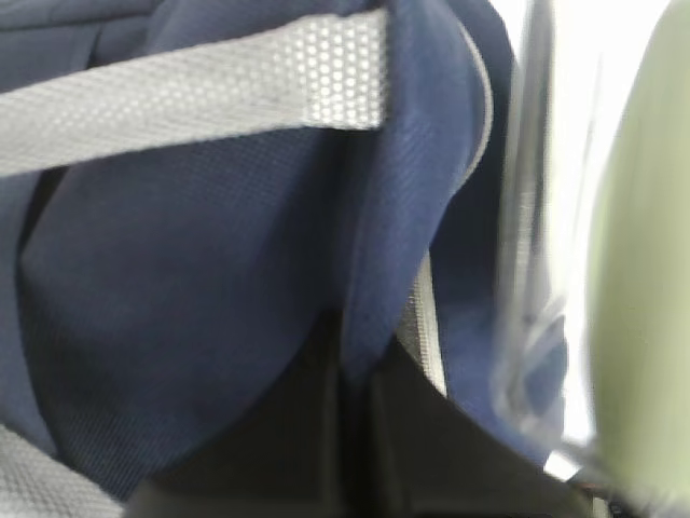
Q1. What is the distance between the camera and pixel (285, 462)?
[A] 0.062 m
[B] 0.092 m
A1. A

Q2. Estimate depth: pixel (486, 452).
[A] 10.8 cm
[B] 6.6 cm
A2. B

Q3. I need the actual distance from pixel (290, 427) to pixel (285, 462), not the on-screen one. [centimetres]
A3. 1.0 cm

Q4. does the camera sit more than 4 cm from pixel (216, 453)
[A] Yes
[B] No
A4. A

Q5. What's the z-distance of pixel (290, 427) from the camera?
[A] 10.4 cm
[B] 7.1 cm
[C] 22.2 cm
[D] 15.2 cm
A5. B

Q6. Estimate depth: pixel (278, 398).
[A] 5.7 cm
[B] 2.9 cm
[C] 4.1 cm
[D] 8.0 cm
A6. D

